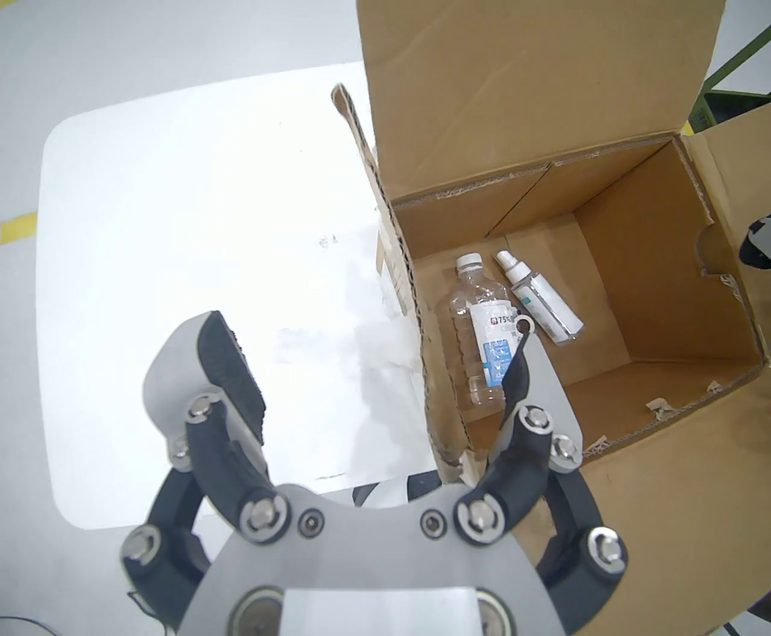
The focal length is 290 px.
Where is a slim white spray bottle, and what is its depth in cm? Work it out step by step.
Position in the image: (540, 300)
Edges: (500, 251), (573, 339)
Size in the image = sqrt((573 - 500)^2 + (339 - 251)^2) = 114 px
True size: about 13.9 cm
Distance from the camera = focal length * true size / size in the image = 290 * 13.9 / 114 = 35.4 cm
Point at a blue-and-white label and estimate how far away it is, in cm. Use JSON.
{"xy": [482, 326], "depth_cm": 31.7}
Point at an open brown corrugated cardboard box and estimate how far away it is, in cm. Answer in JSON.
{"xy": [609, 199], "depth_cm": 34.1}
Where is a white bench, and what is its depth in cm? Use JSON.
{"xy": [179, 211], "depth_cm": 38.5}
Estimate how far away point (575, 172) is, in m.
0.27
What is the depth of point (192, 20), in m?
0.44
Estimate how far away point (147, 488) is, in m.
0.34
